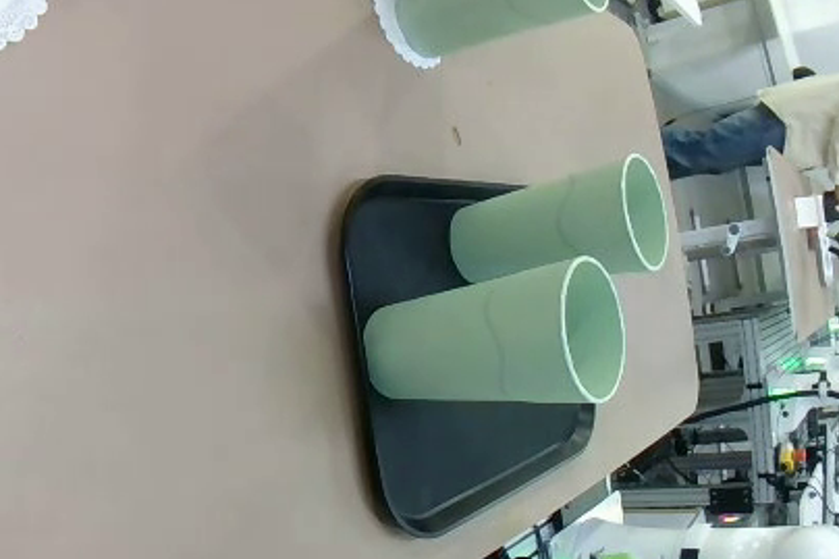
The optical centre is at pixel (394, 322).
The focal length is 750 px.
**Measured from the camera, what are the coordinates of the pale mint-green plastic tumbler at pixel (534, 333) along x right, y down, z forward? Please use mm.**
[79, 9, 409]

